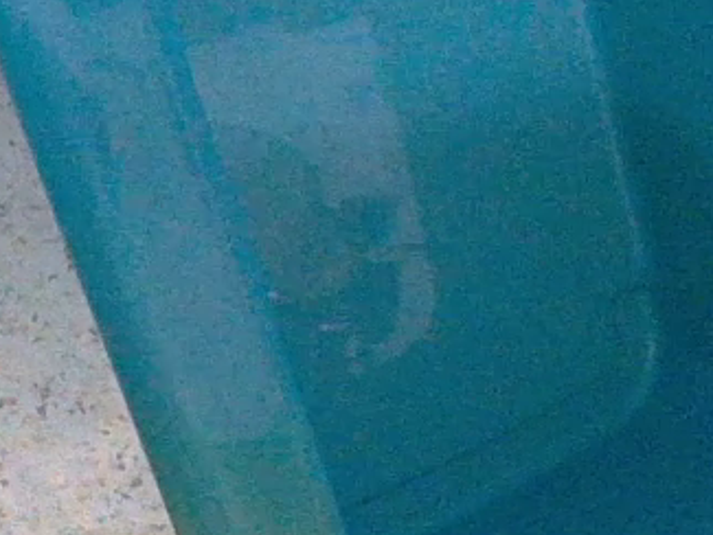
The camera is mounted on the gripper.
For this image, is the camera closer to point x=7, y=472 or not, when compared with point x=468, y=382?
Yep.
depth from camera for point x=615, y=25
28.9 cm or so.
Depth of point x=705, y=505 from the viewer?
The camera is 26.6 cm from point x=705, y=505.
